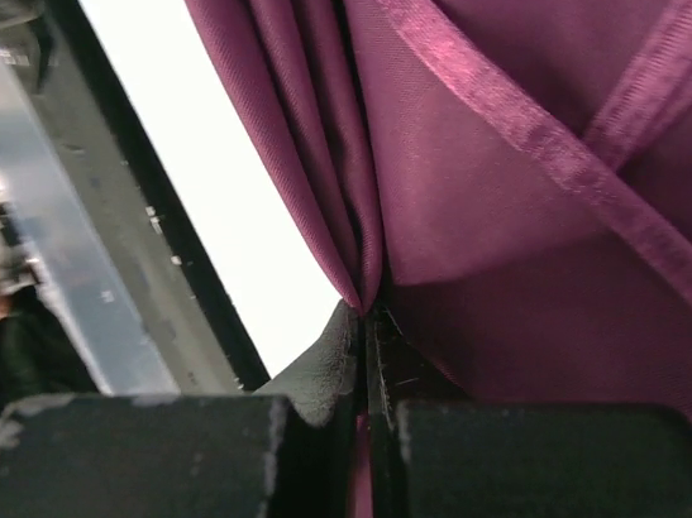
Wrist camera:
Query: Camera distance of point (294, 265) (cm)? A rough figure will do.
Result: About 19 cm from the camera.
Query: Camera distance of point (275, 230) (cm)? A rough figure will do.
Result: About 19 cm from the camera.
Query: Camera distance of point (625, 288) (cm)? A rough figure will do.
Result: About 9 cm from the camera.
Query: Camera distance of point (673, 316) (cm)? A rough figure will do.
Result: About 9 cm from the camera.
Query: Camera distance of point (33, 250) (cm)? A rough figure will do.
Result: About 66 cm from the camera.
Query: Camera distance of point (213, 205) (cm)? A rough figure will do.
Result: About 22 cm from the camera.
